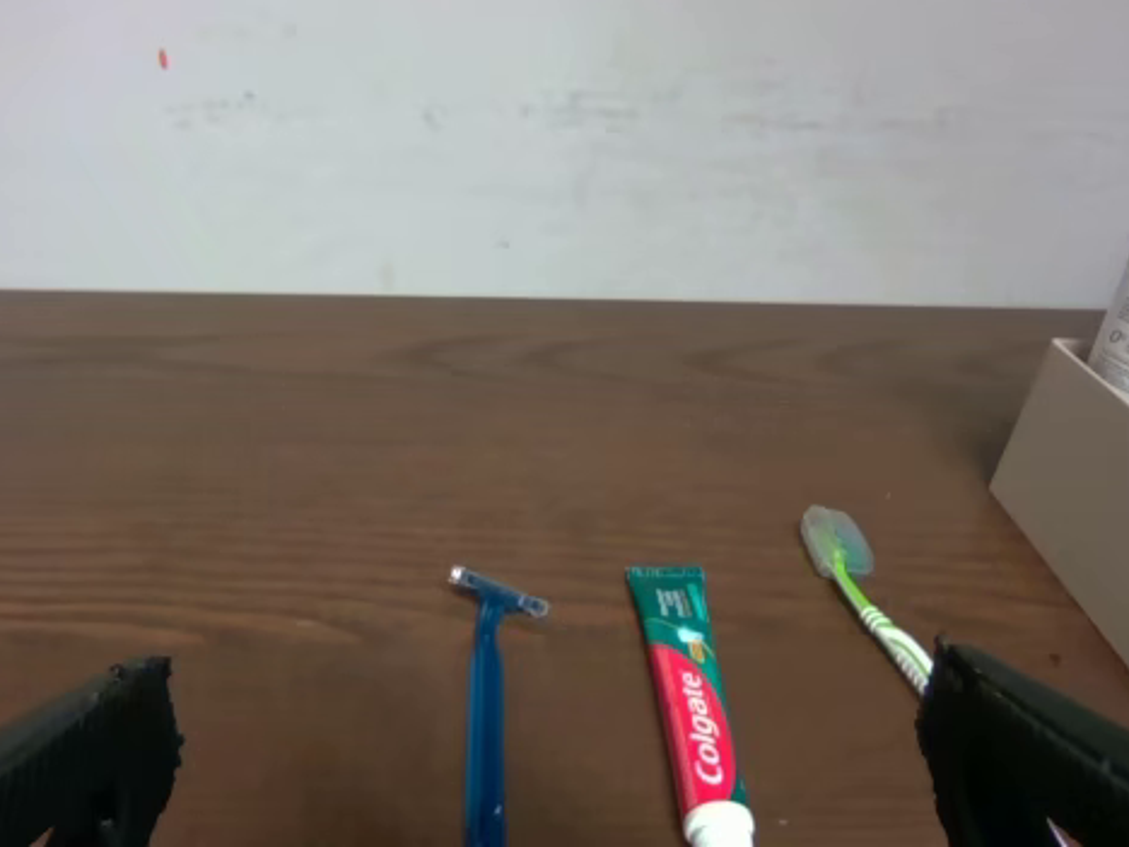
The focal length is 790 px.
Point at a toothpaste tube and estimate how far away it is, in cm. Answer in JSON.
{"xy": [664, 585], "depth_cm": 34.1}
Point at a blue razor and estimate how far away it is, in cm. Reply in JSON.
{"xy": [498, 597], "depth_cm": 33.9}
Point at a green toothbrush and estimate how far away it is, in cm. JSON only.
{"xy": [831, 534], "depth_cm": 37.3}
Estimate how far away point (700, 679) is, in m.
0.289
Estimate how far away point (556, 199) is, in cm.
58.3
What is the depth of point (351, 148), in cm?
55.6
